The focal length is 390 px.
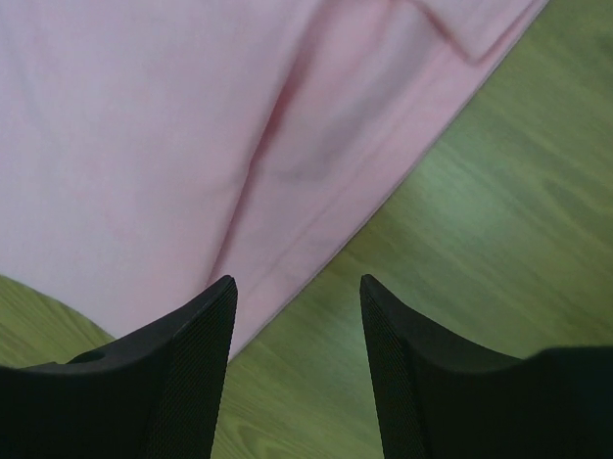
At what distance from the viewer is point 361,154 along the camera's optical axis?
0.182 meters

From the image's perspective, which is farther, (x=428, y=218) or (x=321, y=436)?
(x=321, y=436)

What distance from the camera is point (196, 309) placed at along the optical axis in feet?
0.356

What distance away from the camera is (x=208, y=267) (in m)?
0.206

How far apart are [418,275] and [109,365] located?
0.506 ft

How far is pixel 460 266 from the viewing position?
189 millimetres

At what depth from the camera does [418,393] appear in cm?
6.7

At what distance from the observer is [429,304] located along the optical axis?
0.641 ft

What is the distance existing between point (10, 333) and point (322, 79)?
0.772 feet

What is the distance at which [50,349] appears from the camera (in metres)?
0.232

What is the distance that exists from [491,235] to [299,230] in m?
0.093

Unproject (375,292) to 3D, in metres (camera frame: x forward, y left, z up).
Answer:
(0.122, -0.022, -0.020)

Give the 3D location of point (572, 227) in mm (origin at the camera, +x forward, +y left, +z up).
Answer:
(179, -125, 1)

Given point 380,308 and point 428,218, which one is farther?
point 428,218

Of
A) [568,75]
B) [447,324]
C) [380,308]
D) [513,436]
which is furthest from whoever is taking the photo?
[447,324]

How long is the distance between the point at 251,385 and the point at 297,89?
16.0 cm

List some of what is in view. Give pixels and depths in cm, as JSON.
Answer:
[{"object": "shirt", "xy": [142, 123], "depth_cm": 19.4}]

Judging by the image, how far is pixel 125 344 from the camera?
8.4 cm
